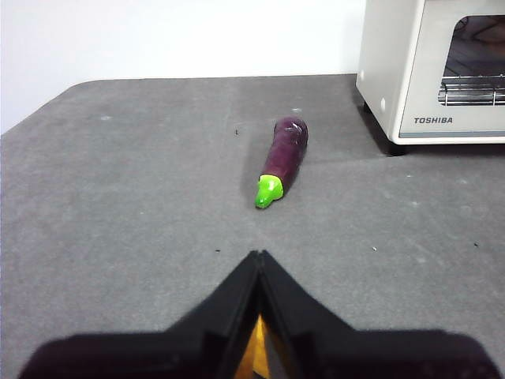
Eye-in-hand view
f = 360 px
Query: I want to know the distance between the gripper fingertips and the oven located at column 433, row 71. Measure in cm. Digits only.
Result: 33.3
Query: how far till the fingertips are even with the eggplant located at column 283, row 157
Measure in cm. Digits only.
Result: 26.8
Query: Figure out whether the eggplant located at column 283, row 157 lies left or right of the hand.
Result: right
